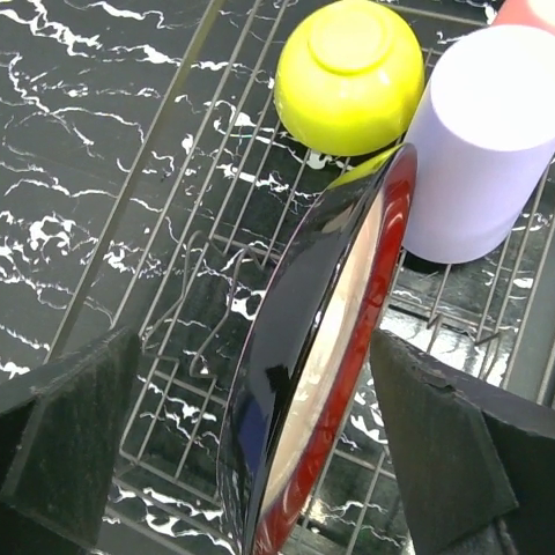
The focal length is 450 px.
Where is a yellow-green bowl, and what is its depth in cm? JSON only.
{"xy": [350, 66], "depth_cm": 28.3}
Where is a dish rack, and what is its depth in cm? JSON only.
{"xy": [500, 317], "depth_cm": 31.0}
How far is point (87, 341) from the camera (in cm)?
36.0
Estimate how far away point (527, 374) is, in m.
0.302
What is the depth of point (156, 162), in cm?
38.6
